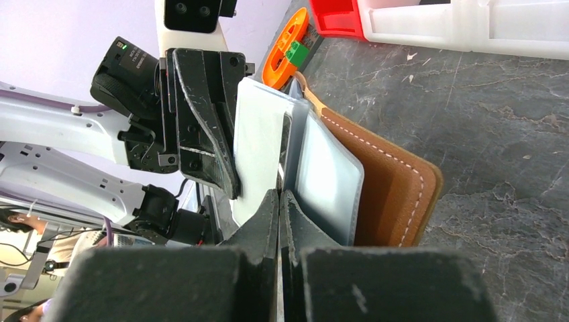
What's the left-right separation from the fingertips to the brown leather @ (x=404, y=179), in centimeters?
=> Right 4.7 cm
